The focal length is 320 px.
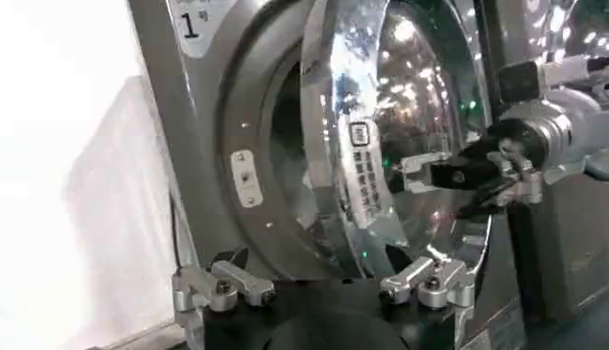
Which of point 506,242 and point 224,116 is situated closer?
point 224,116

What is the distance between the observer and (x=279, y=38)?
18.71 inches

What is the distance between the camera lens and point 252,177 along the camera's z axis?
47.7 centimetres

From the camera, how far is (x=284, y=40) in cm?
47.8

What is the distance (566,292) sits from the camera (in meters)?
0.767

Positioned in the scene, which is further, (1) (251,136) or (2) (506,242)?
(2) (506,242)

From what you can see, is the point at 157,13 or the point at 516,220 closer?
the point at 157,13

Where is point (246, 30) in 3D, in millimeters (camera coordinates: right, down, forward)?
(-82, -206, 452)

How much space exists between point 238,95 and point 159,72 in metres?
0.106

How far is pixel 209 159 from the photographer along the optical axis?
1.465 feet

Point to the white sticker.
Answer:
[363,175]

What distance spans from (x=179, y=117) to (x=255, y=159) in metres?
0.120

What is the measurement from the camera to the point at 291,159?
0.495m

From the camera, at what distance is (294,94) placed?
49.0 centimetres

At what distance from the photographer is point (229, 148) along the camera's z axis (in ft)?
1.514

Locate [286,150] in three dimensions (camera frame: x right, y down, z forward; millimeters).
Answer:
(-28, -39, 493)

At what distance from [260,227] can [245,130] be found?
147 millimetres

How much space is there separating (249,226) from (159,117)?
0.657 feet
